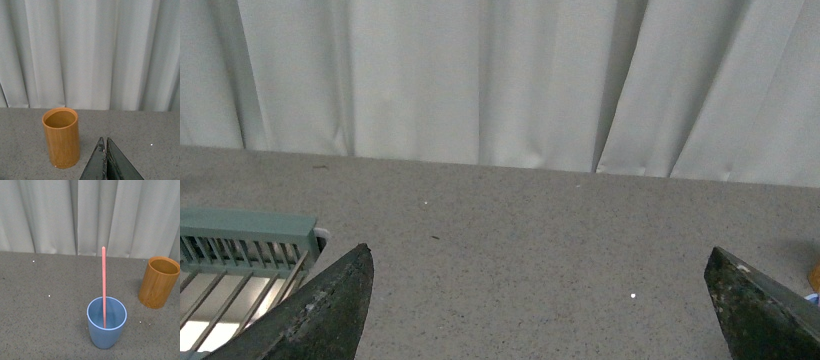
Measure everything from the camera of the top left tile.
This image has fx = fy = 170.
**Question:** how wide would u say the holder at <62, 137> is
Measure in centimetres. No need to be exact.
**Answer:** 7 cm

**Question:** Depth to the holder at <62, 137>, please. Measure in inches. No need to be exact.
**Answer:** 14 in

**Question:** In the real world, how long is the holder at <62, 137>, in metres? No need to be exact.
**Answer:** 0.15 m

